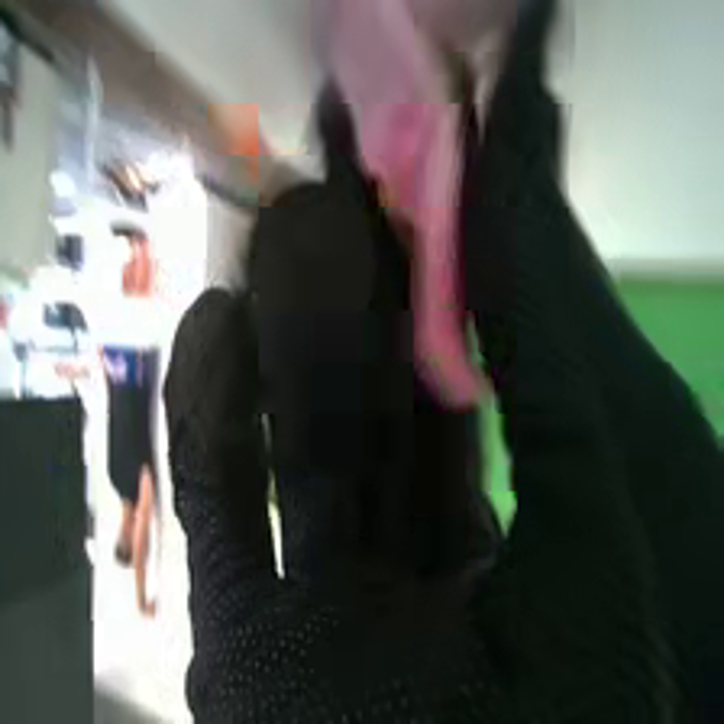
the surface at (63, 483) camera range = 0.55 m.
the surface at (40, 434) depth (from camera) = 0.52 m.
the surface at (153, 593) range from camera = 3.00 m.
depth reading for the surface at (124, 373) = 2.58 m.
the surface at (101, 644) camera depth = 3.12 m.
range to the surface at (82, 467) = 0.57 m.
